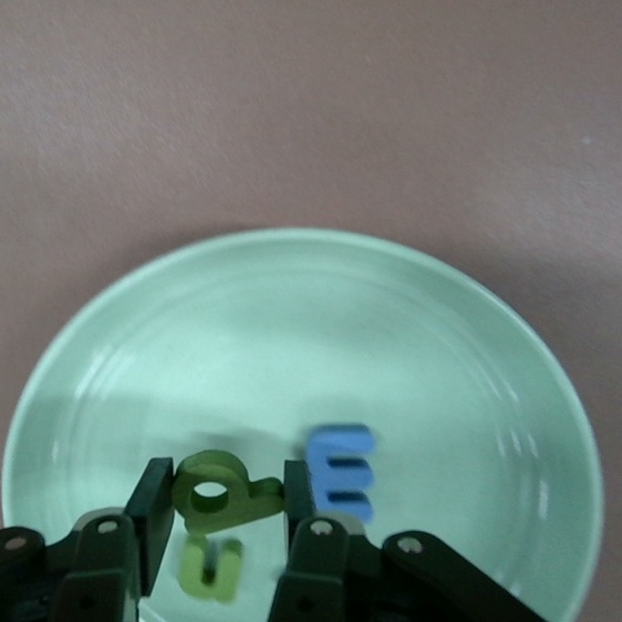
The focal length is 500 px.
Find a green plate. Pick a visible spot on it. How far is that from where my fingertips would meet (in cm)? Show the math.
Where the fingertips would meet: at (226, 506), depth ≈ 16.4 cm
Green plate: at (246, 340), depth ≈ 18.0 cm
Forward = object depth − fingertip depth = 18.0 − 16.4 = 1.6 cm
Right of the fingertips ≈ 0.6 cm
Down from the fingertips ≈ -5.4 cm
Total distance = √(forward² + right² + down²) = √(1.6² + 0.6² + (-5.4)²) = 5.7 cm
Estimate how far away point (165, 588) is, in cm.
20.1
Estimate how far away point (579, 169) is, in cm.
16.8
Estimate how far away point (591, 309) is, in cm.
17.7
